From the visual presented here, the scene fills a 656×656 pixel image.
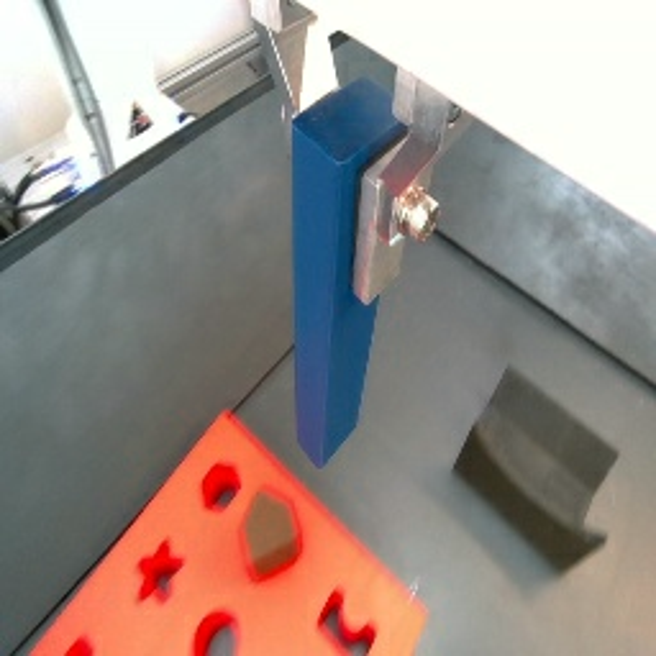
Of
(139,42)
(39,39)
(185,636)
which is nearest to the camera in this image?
(185,636)

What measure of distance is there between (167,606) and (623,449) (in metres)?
0.475

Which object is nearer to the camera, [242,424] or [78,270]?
[78,270]

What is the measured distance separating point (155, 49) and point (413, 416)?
0.777 meters

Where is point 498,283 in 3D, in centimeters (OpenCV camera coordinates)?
(24.6, -4.9, 55.1)

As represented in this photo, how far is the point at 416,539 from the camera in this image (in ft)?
1.287

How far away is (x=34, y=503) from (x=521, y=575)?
447 millimetres

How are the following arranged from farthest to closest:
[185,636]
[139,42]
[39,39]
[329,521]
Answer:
[39,39]
[139,42]
[329,521]
[185,636]

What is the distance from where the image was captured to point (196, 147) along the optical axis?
426 mm

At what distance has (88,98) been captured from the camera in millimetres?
474

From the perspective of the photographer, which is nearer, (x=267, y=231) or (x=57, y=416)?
(x=57, y=416)

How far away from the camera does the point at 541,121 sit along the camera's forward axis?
7.3 centimetres

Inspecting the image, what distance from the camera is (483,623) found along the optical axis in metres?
0.357

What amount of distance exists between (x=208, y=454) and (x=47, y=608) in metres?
0.172

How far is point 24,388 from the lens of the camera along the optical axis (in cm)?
34.5

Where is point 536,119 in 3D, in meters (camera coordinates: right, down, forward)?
(0.040, -0.029, 0.074)

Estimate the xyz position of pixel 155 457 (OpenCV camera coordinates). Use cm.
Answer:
(-16.8, 9.7, 40.6)

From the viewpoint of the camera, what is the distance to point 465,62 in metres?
0.077

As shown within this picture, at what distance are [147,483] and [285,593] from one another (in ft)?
0.564

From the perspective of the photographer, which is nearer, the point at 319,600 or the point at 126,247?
the point at 319,600

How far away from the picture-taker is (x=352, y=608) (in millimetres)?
319

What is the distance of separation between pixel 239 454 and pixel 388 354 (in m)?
0.209

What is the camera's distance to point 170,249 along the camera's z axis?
0.412 meters
